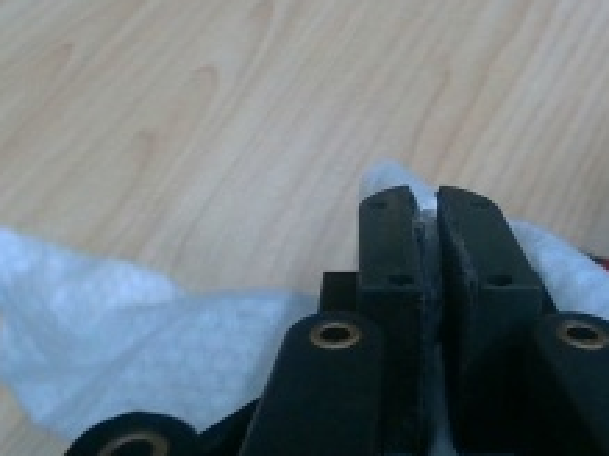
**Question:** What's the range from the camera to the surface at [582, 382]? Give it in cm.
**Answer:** Its depth is about 6.0 centimetres.

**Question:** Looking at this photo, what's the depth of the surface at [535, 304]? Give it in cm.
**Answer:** Close to 7.3 centimetres.

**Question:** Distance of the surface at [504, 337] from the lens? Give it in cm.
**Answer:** The depth is 7.4 centimetres.

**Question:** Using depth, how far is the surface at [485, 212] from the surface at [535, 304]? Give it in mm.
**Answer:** About 23 millimetres.

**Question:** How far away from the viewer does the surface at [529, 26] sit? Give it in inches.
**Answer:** Looks like 10.9 inches.

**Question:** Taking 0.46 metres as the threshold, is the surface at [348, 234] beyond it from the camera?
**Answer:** no

